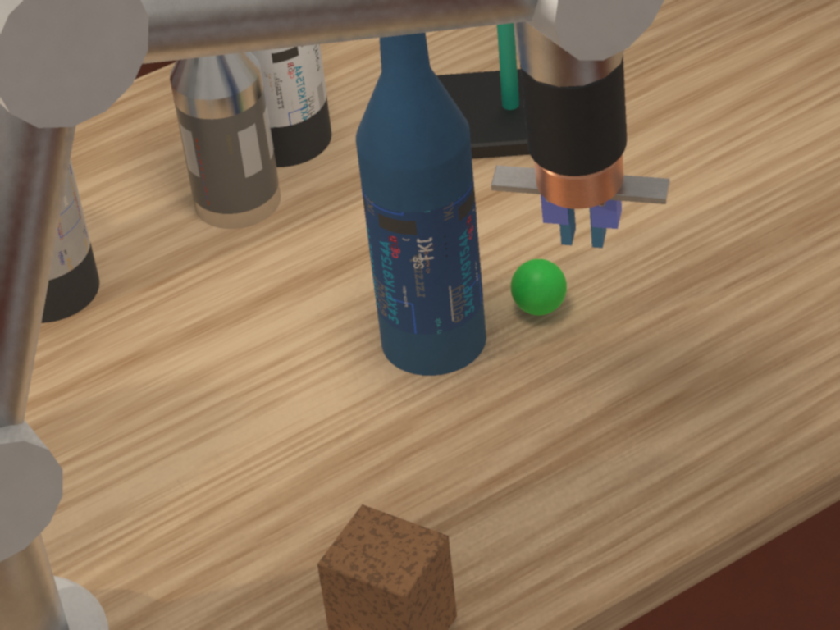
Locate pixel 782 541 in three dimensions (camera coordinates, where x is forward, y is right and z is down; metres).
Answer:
(2.613, 0.442, 0.276)

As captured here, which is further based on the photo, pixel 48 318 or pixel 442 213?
pixel 48 318

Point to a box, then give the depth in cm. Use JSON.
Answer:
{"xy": [387, 576], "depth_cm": 128.3}

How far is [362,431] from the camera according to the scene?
1.484 meters

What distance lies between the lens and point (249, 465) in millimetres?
1469

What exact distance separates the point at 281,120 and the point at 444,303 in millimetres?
280

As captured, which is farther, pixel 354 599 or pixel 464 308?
pixel 464 308

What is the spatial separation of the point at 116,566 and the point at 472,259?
0.316 m

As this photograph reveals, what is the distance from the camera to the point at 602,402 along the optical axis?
148.6 centimetres

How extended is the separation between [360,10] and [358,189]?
20.79 inches

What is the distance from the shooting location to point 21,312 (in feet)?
3.755

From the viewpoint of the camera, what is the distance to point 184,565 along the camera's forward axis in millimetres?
1406

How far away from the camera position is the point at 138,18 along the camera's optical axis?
106.8 cm

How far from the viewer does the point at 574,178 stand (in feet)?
4.468

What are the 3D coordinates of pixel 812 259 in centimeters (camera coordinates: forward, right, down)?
(157.9, 28.9, -4.1)

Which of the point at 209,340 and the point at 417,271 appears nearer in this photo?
the point at 417,271

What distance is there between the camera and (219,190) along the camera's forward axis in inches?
64.33

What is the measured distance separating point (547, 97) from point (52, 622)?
1.434 ft
